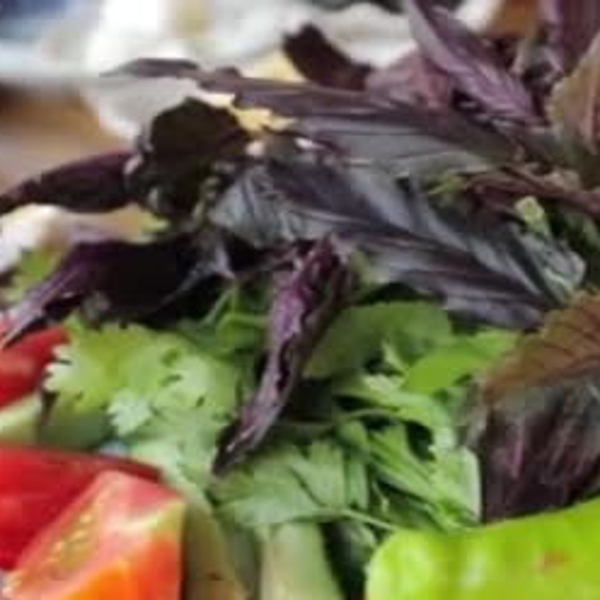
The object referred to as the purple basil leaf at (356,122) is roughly 8.8 cm long.
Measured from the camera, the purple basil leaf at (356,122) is 55.2 cm away.
